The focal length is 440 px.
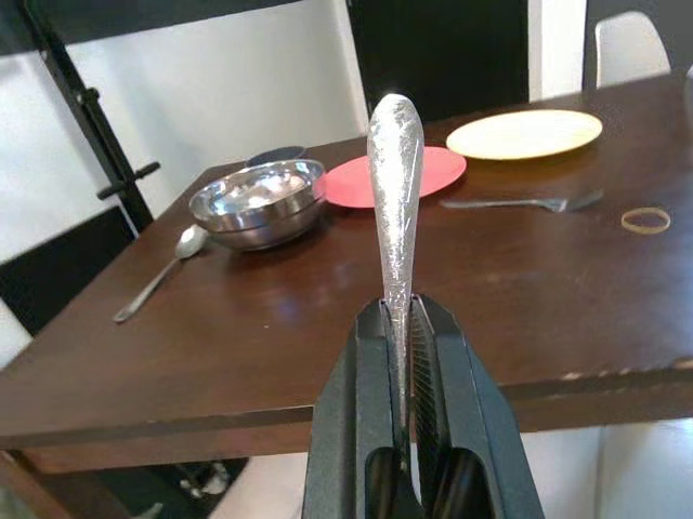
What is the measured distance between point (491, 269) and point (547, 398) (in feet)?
0.389

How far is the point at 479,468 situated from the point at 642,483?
1.017 m

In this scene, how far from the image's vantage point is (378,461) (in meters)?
0.066

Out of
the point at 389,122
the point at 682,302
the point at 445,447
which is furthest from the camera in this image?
the point at 682,302

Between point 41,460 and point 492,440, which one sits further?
point 41,460

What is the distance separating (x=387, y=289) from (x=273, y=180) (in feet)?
1.482

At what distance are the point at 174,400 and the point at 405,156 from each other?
0.870ft

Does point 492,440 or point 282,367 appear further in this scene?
point 282,367

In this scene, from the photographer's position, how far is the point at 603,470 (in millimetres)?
856

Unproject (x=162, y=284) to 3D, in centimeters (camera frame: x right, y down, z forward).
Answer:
(-20.1, 3.3, 47.7)

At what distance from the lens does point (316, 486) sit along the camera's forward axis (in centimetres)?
6.4

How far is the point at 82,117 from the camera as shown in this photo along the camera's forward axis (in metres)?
1.325

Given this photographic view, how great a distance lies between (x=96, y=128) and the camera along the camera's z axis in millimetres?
1344

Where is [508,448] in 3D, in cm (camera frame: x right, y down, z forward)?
(2.5, 2.9, 6.6)

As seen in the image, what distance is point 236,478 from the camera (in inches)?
39.62

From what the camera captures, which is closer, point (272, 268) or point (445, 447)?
point (445, 447)

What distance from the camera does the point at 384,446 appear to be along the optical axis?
2.59 inches

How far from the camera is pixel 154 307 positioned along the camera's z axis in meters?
0.438

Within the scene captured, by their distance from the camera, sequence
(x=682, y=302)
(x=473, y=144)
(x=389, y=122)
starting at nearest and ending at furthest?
(x=389, y=122)
(x=682, y=302)
(x=473, y=144)

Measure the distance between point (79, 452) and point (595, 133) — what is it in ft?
2.066

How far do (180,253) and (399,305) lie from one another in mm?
468

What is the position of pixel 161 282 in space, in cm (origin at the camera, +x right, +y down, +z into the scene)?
(-20.5, 3.1, 48.3)

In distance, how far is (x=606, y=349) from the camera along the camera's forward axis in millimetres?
254
